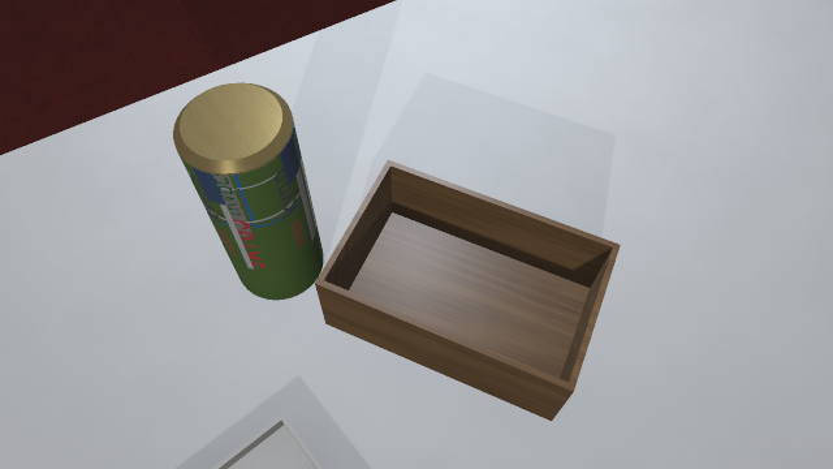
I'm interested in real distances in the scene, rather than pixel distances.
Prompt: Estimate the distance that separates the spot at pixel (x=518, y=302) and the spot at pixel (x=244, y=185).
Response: 0.182m

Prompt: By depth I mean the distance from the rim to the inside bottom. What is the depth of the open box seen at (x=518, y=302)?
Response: 0.050m

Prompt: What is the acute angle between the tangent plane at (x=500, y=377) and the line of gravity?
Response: 0°

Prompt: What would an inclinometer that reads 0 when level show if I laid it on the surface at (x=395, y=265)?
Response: 0°

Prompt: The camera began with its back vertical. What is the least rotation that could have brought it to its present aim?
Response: 59°

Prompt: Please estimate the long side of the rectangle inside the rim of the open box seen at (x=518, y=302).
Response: 0.133m

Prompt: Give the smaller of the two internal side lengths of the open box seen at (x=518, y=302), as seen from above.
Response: 0.082m

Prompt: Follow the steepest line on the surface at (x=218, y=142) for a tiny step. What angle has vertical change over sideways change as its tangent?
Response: 0°

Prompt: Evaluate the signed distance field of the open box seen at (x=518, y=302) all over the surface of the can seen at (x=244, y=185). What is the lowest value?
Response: 0.017m

